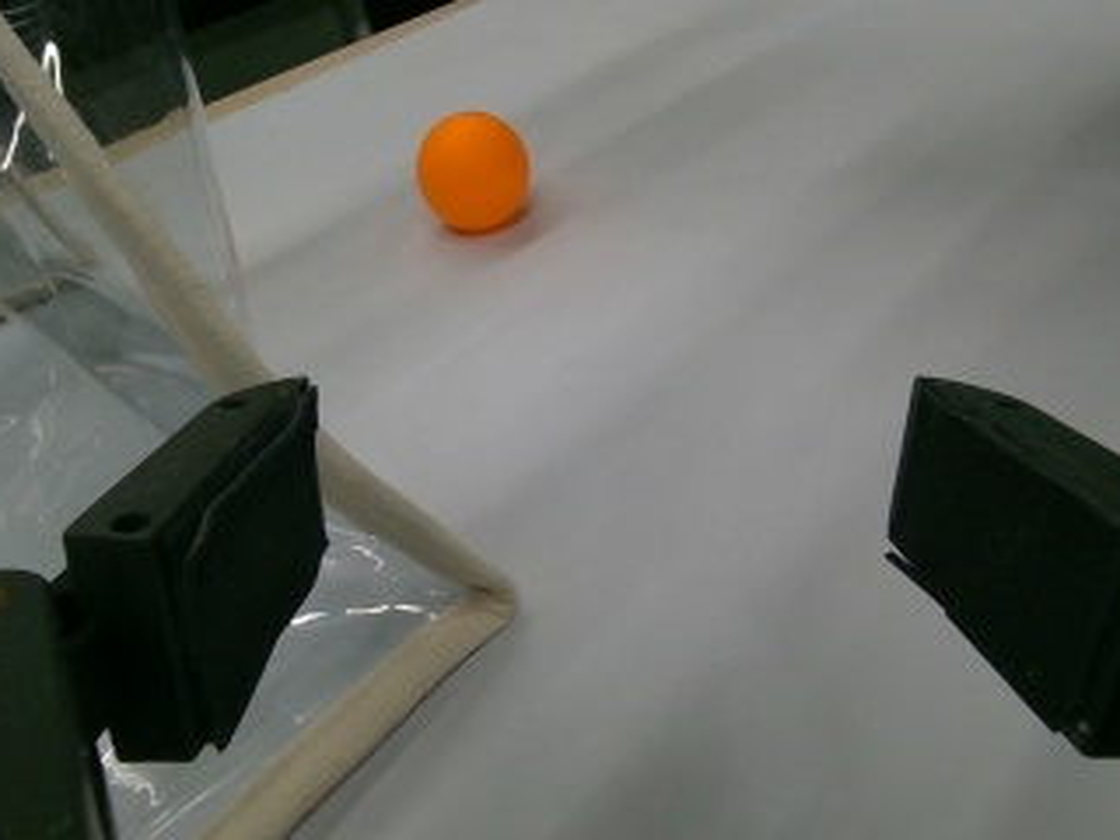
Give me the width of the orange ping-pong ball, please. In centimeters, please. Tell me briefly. The orange ping-pong ball measures 3.7 cm across.
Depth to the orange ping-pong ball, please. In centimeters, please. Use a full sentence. Judging by eye, the orange ping-pong ball is 25.6 cm from the camera.
